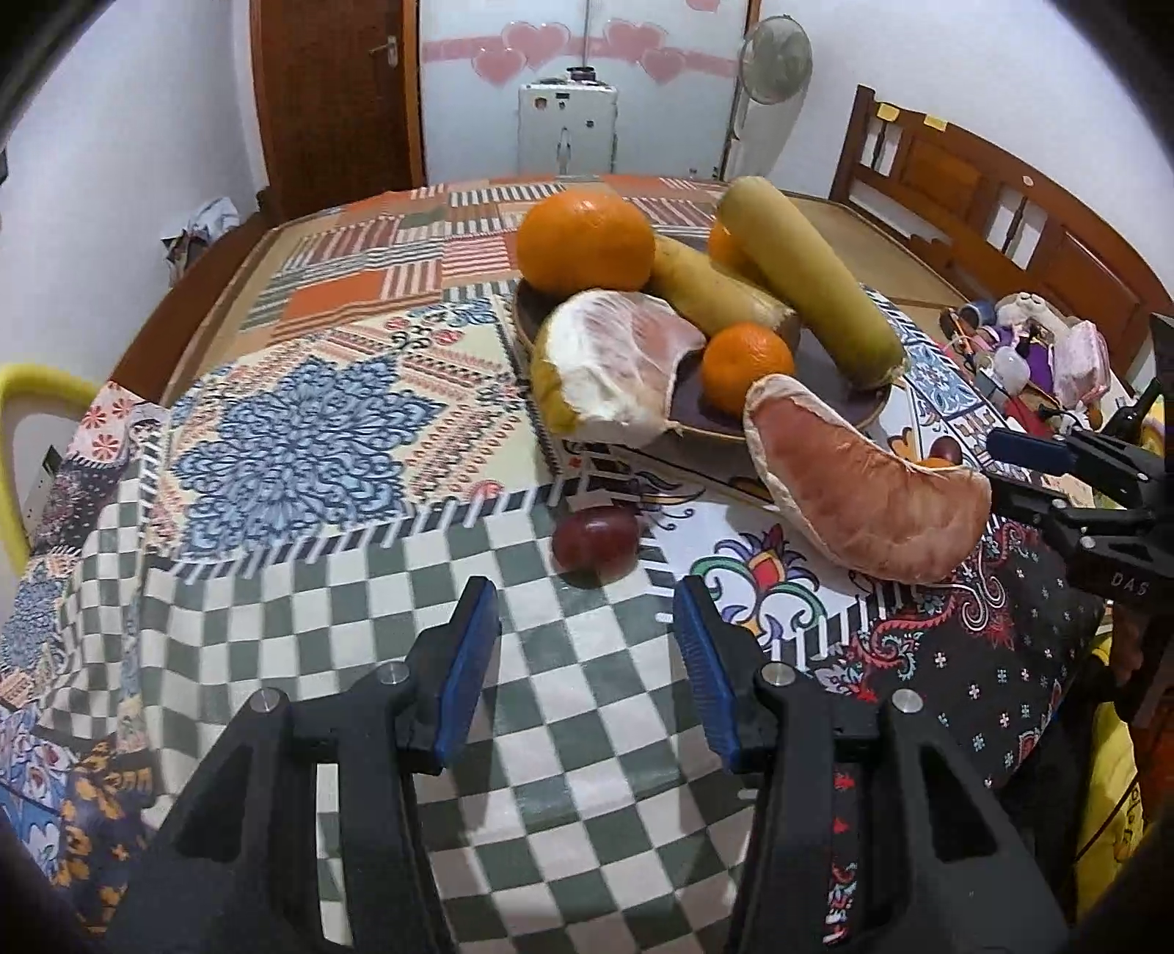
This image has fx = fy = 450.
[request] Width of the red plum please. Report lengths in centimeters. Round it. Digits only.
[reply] 3
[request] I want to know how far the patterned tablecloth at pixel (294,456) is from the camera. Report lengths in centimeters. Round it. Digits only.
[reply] 17
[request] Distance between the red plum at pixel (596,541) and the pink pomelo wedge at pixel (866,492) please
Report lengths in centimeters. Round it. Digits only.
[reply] 9
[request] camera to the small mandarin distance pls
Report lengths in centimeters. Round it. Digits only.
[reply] 15
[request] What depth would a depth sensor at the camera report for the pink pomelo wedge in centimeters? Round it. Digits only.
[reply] 12
